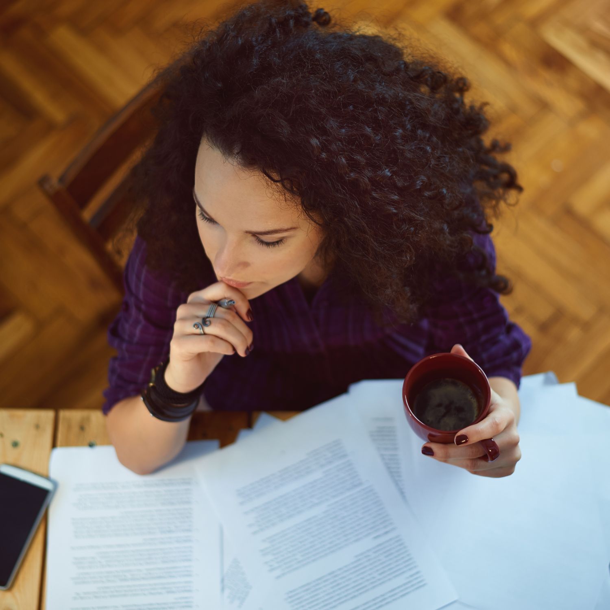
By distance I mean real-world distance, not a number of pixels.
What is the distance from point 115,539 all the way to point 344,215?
666 millimetres

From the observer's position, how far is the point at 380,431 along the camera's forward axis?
106 cm

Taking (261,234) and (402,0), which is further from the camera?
(402,0)

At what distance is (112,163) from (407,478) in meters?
0.82

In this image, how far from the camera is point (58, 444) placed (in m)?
1.05

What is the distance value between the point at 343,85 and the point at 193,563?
79 cm

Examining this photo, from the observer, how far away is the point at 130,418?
1039 mm

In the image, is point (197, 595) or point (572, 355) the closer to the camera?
point (197, 595)

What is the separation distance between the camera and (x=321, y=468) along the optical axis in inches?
40.7

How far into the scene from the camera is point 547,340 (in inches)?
73.7

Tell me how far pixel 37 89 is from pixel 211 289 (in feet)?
5.29

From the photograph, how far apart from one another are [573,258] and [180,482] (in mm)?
1508

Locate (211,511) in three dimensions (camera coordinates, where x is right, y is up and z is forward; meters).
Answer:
(-0.16, -0.36, 1.01)

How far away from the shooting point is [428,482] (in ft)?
3.33

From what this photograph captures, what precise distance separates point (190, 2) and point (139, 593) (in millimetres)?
2063

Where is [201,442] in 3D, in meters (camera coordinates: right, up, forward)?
(-0.19, -0.25, 1.08)

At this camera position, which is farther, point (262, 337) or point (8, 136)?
point (8, 136)

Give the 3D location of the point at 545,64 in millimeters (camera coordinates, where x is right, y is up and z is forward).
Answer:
(877, 879, 2131)

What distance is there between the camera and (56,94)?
2121mm

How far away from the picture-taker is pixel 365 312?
3.68ft

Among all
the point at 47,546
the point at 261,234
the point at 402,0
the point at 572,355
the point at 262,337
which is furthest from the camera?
the point at 402,0

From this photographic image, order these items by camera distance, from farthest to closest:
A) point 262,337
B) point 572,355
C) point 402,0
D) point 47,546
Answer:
point 402,0
point 572,355
point 262,337
point 47,546

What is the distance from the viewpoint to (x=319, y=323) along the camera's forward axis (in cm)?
115
